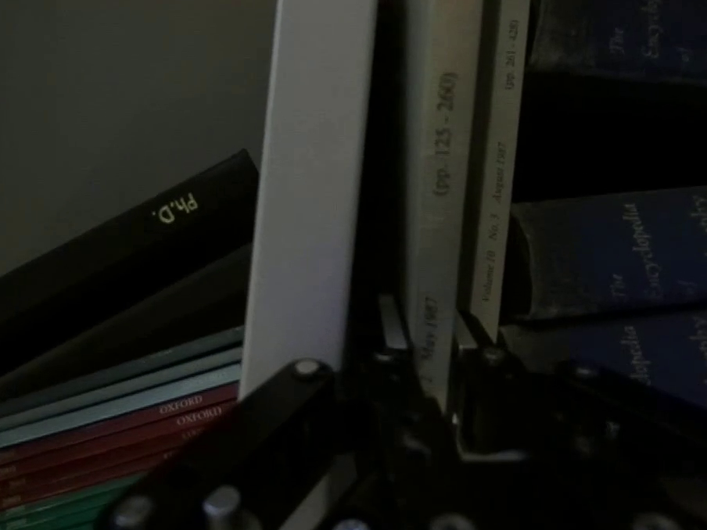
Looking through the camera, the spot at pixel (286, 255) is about 5.0 inches away.
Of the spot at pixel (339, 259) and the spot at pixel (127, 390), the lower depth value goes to the spot at pixel (339, 259).
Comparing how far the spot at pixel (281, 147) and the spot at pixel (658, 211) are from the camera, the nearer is the spot at pixel (281, 147).
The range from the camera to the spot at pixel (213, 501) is 3.2 inches.
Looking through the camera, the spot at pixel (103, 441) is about 9.2 inches away.
